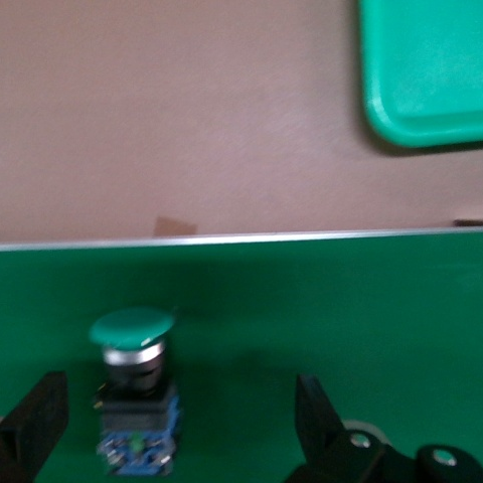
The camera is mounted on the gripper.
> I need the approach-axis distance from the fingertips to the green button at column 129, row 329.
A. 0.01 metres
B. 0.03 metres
B
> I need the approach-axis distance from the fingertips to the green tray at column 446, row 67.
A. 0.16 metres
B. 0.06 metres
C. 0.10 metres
C
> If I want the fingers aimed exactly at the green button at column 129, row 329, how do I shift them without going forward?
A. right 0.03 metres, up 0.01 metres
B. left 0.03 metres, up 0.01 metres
B
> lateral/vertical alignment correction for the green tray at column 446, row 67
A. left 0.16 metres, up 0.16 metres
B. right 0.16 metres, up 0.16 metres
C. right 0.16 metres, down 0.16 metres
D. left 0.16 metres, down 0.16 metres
B
